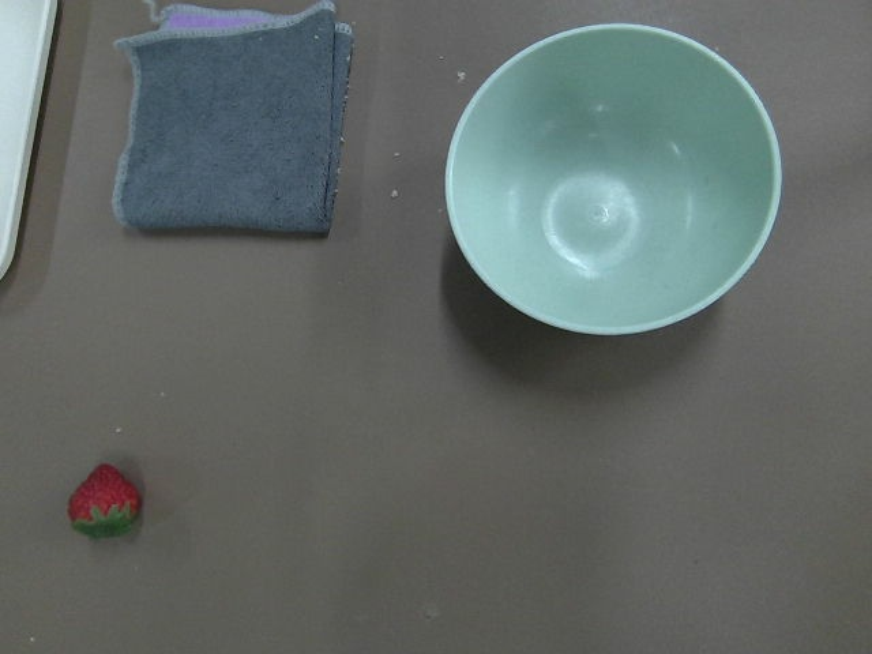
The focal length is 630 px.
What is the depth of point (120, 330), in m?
0.352
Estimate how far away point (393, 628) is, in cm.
30.5
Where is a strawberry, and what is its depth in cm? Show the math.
Location: (104, 503)
Edge pixels: (81, 485), (129, 529)
Size in pixels = √((129 − 81)² + (529 − 485)²) = 65 px
Actual size ≈ 3.2 cm
Distance = focal length × actual size / size in pixels = 630 × 3.2 / 65 = 31.0 cm
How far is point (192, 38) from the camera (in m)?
0.358
